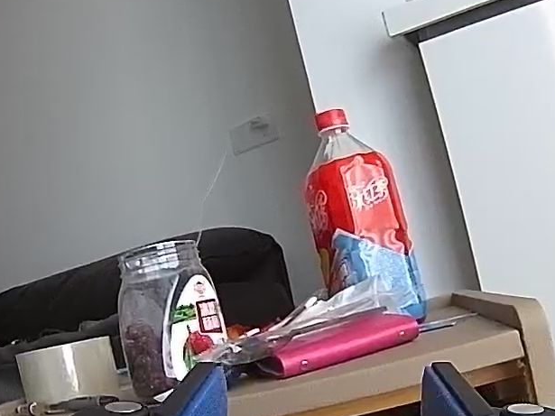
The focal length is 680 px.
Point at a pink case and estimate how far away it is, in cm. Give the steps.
Position in the image: (378, 330)
Endpoints: (260, 367), (414, 319)
Apparent span = √((414 − 260)² + (367 − 319)²) = 161 px
Real span ≈ 11.3 cm
Depth = focal length × real span ÷ apparent span = 680 × 11.3 ÷ 161 = 47.7 cm
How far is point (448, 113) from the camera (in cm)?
117.4
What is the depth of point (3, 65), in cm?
261.5
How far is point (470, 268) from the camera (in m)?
1.296
